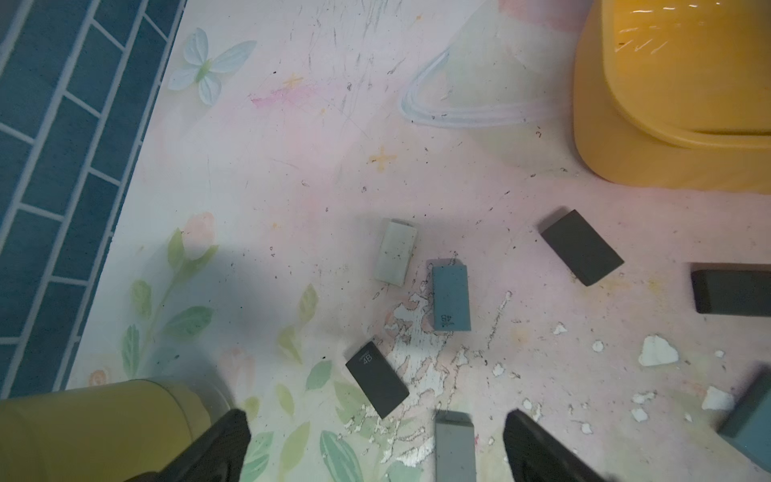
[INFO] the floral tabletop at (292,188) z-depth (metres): 0.253
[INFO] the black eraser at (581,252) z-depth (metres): 0.181
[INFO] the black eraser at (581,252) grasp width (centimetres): 2.8
